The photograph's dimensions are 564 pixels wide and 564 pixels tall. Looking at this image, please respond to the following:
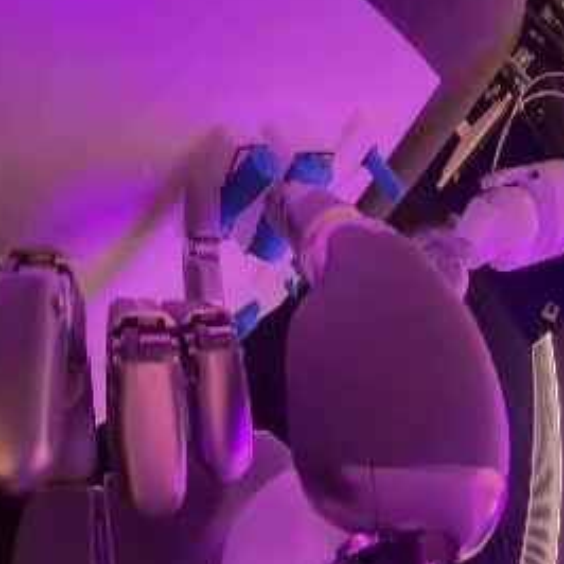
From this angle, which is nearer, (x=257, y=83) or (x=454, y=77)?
(x=257, y=83)

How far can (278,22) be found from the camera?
0.301ft

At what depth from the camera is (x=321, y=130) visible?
0.561 feet

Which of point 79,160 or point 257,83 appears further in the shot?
point 257,83

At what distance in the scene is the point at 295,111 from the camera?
14.0cm

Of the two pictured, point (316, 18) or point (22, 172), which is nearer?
point (22, 172)

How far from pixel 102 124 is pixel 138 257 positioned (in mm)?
70

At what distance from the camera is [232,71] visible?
95mm

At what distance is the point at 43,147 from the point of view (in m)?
0.06

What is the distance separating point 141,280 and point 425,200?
6.273 feet

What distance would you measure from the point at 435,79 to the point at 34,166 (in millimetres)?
349

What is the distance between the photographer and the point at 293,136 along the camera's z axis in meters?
0.15

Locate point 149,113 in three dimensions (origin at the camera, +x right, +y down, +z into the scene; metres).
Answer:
(-0.044, -0.046, 0.084)

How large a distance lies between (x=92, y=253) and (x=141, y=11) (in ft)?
0.27

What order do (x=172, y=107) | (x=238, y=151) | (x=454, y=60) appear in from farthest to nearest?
(x=454, y=60) → (x=238, y=151) → (x=172, y=107)

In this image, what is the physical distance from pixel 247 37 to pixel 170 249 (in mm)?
97

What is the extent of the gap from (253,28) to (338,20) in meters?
0.05

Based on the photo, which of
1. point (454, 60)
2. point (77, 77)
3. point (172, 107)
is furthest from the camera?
point (454, 60)

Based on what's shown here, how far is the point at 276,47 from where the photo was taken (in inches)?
3.97

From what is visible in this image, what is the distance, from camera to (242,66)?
9.7 cm

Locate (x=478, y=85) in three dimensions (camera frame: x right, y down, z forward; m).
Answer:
(0.407, -0.309, 0.460)

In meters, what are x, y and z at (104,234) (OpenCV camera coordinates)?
(-0.074, -0.016, 0.106)

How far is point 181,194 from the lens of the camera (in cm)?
12.4
